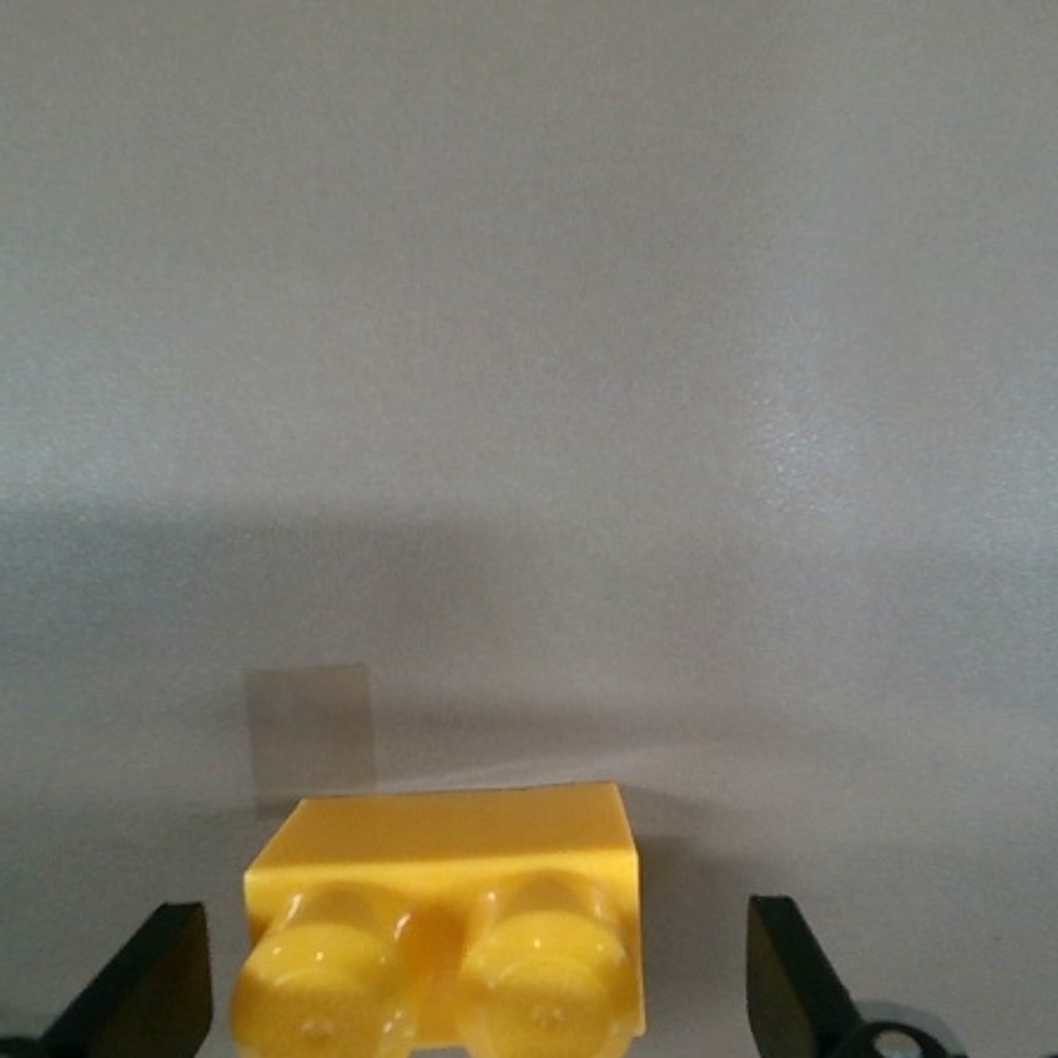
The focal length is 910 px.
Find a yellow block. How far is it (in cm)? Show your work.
Location: (472, 916)
Opposite edges: (252, 955), (639, 934)
Size in the image = sqrt((639 - 252)^2 + (955 - 934)^2) = 388 px
Real size ≈ 5.8 cm
Depth = focal length * real size / size in the image = 910 * 5.8 / 388 = 13.6 cm
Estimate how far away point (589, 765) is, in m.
0.180
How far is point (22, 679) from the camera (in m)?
0.176
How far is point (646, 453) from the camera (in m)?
0.178
